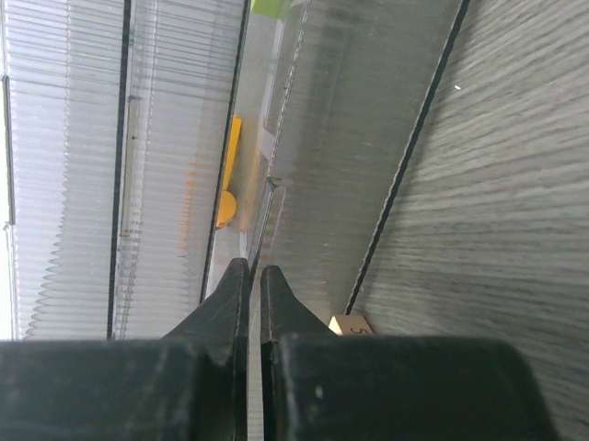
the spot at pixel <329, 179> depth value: 6.2 in
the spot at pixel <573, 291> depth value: 3.6 in
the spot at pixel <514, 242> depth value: 4.2 in
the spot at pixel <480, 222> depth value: 4.7 in
